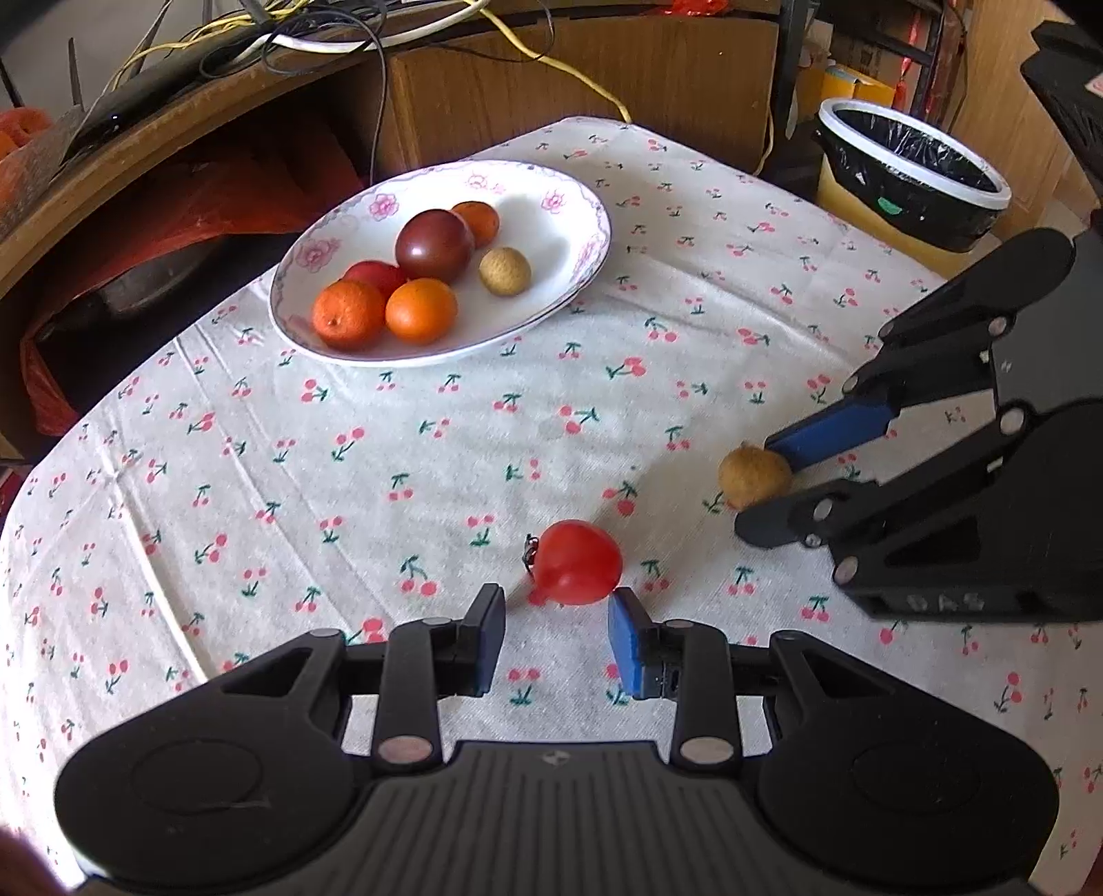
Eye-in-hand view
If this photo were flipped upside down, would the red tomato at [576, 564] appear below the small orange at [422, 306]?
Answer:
no
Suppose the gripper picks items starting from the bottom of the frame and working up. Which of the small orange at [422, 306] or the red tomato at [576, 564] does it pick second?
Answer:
the small orange
